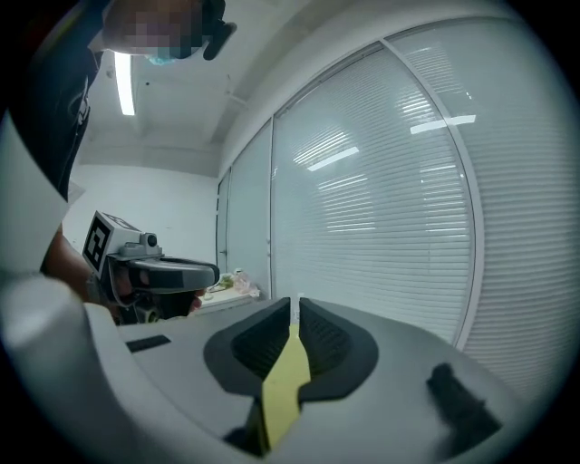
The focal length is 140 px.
### How much extra distance from the camera does the point at (220, 149) have compared with the point at (227, 194)? Report lengths in centimetres.
approximately 70.7 cm

### Report the depth value at the point at (355, 289). Report lengths in centimetres.
approximately 55.3 cm

### Along the viewing direction, how far away is the point at (280, 214)? Report lengths in centimetres.
approximately 96.8 cm

### Give the 3D distance separating the point at (280, 214) and the point at (400, 214). Report lengths in centimetres.
approximately 72.6 cm

### Which is the more distant of the point at (400, 214) and the point at (167, 255)?
the point at (167, 255)

